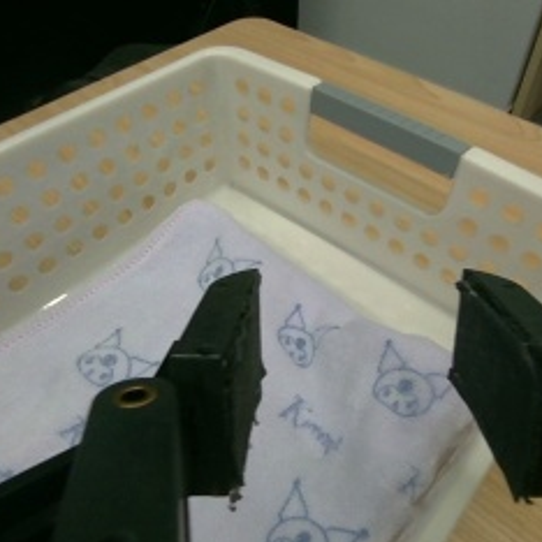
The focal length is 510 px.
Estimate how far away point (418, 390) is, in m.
0.17
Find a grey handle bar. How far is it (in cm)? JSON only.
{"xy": [387, 130], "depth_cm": 21.9}
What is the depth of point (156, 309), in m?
0.21
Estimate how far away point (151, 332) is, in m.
0.20
